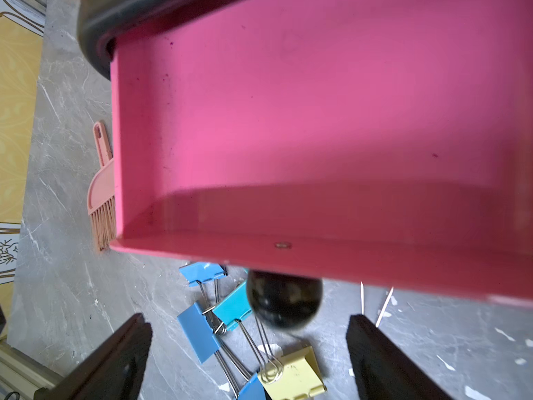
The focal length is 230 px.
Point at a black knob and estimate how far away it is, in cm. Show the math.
Position in the image: (284, 299)
Edges: (247, 297), (319, 307)
Apparent size = sqrt((319 - 247)**2 + (307 - 297)**2) = 73 px
True size ~ 2.8 cm
Depth = focal length * true size / apparent size = 230 * 2.8 / 73 = 8.8 cm
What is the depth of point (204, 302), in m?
0.276
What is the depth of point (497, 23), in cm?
7.8
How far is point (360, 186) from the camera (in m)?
0.099
